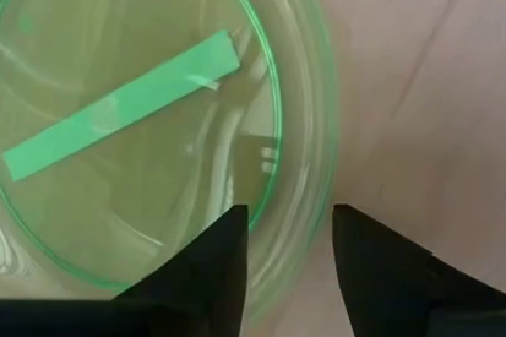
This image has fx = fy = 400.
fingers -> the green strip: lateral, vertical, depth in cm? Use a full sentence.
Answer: The TCP reaches the green strip after a tool-frame translation of 5.5 centimeters left, 2.4 centimeters up and 3.7 centimeters forward.
